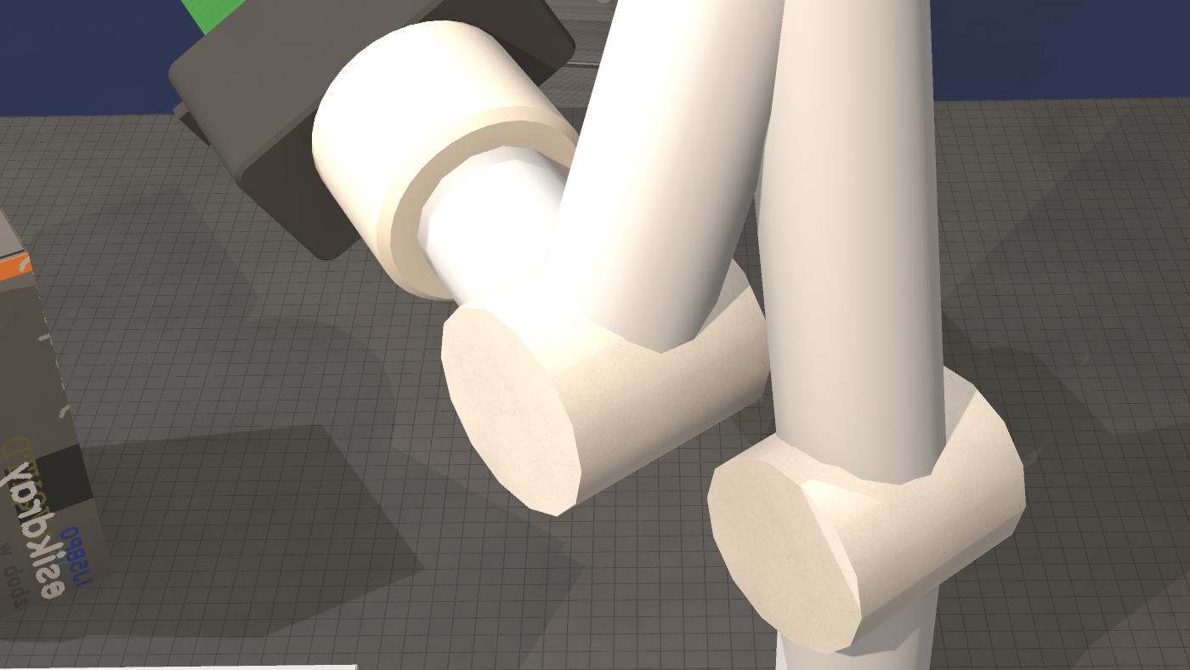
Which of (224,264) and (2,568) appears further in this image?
(224,264)

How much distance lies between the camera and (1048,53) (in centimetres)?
260.6

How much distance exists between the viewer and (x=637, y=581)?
0.724 metres

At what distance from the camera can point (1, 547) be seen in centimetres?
70.0

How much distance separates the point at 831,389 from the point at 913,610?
8.2 centimetres

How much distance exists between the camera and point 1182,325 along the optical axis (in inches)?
33.18

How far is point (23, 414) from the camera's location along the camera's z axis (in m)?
0.673

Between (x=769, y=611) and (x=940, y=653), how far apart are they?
7.43 inches

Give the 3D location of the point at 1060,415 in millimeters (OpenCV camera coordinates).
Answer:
(201, 35, 795)

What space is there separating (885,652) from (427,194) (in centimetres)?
18.5

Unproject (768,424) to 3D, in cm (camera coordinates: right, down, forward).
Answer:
(7.5, 3.9, 79.6)

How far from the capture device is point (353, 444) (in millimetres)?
795

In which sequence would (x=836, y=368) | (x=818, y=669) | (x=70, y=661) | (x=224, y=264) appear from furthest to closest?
(x=224, y=264) > (x=70, y=661) > (x=818, y=669) > (x=836, y=368)

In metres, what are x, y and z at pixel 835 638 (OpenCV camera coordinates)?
(0.065, 0.083, 0.501)

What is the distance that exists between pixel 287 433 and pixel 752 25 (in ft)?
1.406

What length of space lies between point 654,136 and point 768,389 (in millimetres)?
386

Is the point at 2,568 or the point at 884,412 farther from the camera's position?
the point at 2,568

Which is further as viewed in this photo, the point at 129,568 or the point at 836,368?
the point at 129,568

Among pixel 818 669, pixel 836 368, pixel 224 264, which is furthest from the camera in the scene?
pixel 224 264

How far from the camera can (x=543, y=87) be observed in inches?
94.99

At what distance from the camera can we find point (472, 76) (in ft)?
1.747

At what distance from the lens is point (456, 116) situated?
519 mm

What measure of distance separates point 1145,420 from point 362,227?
0.401m
